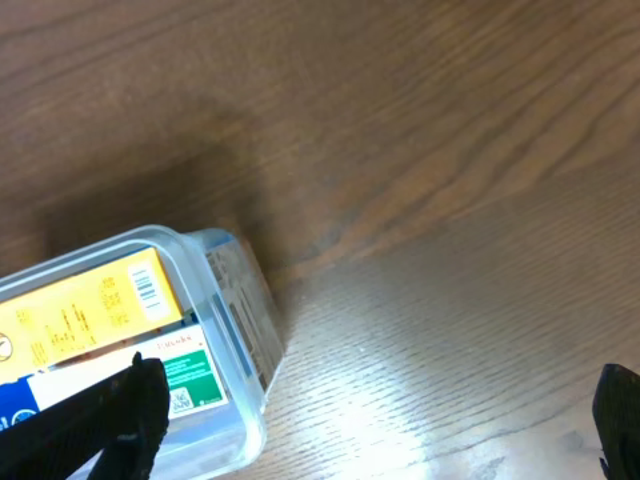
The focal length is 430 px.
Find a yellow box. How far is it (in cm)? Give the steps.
Location: (104, 306)
Edges: (44, 287), (70, 357)
Apparent size = sqrt((70 - 44)^2 + (357 - 287)^2) = 75 px
Actual size ≈ 3.9 cm
Depth = focal length * actual size / apparent size = 430 * 3.9 / 75 = 22.4 cm
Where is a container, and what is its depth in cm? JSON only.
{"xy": [214, 442], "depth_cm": 25.5}
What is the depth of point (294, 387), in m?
0.316
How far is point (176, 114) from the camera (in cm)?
29.1
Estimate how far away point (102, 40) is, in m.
0.286
